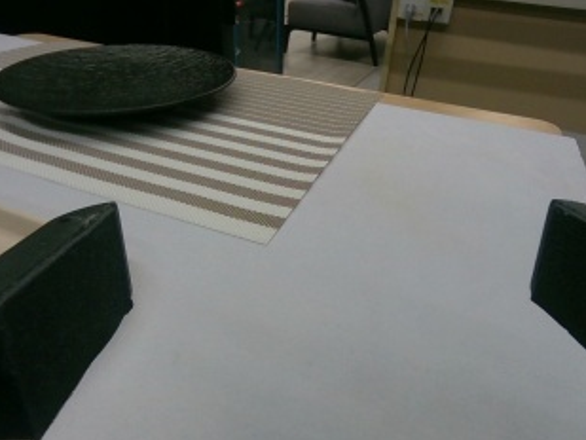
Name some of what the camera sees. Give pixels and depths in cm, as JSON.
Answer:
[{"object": "round black plate", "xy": [112, 76], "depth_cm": 41.3}, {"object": "brown-and-white striped placemat", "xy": [211, 171], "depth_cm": 28.4}]

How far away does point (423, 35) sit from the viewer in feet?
4.525

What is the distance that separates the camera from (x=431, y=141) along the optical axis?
0.340m

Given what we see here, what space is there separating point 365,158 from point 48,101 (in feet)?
0.870

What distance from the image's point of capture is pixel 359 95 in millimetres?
435

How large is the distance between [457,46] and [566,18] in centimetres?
30.7

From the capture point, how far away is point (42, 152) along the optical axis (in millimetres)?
297

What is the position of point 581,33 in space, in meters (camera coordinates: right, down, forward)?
(0.866, -0.561, 1.215)

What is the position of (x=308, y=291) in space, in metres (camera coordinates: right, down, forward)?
(0.007, 0.034, 0.195)

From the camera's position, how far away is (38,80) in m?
0.381

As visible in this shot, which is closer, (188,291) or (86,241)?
(86,241)

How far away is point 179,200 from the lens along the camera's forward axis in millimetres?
255

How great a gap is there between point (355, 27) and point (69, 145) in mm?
3135

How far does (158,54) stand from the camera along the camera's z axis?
1.490 feet

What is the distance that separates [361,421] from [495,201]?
18.3 cm

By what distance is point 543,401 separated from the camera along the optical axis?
14.9 cm

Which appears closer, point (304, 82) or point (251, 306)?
point (251, 306)

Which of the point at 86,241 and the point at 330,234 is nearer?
the point at 86,241
